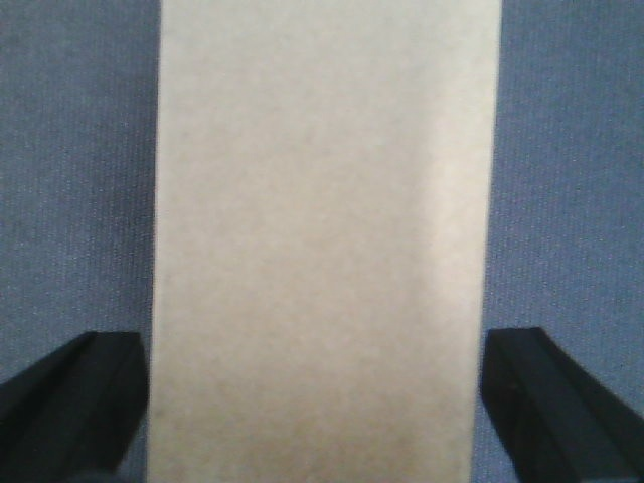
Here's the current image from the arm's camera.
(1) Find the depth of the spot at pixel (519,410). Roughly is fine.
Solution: The spot at pixel (519,410) sits about 3 in away.
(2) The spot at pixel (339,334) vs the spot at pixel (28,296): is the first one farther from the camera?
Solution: No.
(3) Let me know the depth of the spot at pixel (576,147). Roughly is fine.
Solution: Maybe 10 in.
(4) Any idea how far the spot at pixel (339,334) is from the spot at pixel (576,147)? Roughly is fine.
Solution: Roughly 8 in.
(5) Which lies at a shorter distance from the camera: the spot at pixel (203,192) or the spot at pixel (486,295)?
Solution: It's the spot at pixel (203,192).
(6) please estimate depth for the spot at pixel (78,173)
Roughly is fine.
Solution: That's 9 in.
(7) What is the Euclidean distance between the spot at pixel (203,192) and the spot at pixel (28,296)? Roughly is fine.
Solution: The distance is about 7 in.
